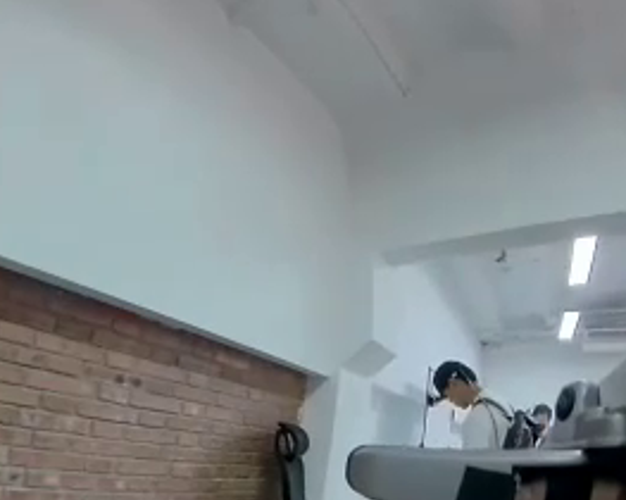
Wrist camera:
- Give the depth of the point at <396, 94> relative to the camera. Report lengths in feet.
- 8.4 feet
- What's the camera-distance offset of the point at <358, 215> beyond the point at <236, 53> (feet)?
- 1.8 feet
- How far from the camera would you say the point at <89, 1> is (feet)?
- 3.6 feet
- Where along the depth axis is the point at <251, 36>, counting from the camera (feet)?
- 6.6 feet
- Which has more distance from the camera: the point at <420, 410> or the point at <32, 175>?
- The point at <420, 410>
